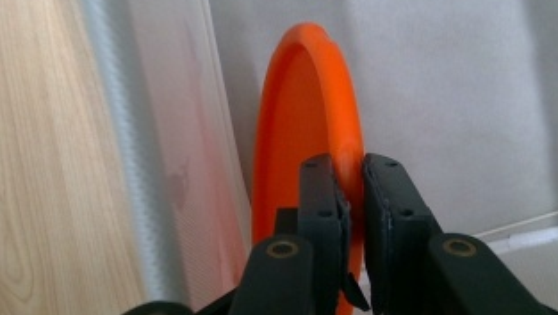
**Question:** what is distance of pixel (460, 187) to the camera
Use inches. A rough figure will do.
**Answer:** The camera is 10 inches from pixel (460, 187).

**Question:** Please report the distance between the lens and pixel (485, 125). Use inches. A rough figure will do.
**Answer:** It's roughly 10 inches from the lens.

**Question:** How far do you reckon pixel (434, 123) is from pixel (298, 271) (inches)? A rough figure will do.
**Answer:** Just about 8 inches.

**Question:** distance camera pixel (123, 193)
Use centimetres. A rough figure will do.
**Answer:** The depth is 26 centimetres.

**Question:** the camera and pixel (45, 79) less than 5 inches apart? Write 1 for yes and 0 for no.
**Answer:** 0

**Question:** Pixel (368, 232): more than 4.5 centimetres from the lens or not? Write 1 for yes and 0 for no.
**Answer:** 1

